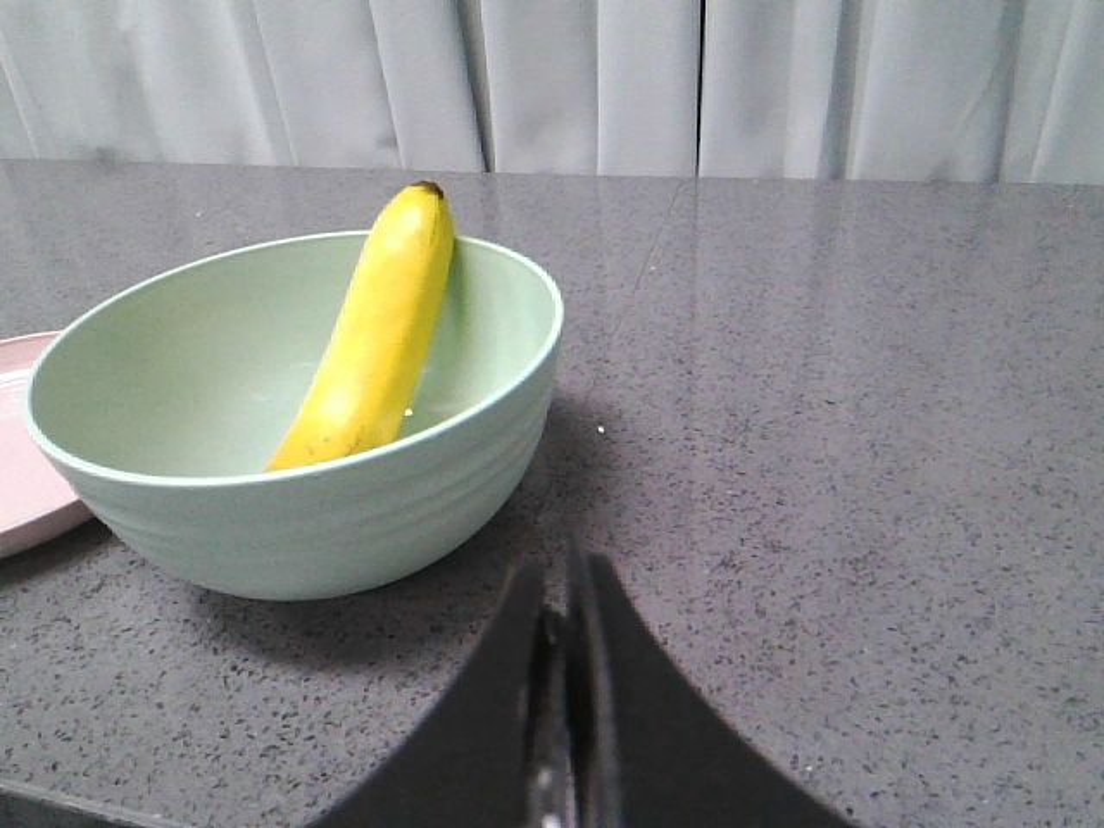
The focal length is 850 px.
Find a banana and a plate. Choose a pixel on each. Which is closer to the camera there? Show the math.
Banana: pixel (357, 397), depth ≈ 34.8 cm
Plate: pixel (37, 490), depth ≈ 39.8 cm
Comparison: 34.8 < 39.8
Answer: banana
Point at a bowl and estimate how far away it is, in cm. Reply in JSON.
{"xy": [163, 401], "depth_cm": 36.8}
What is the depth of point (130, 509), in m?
0.257
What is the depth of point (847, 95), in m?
0.684
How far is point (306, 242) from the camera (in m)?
0.405
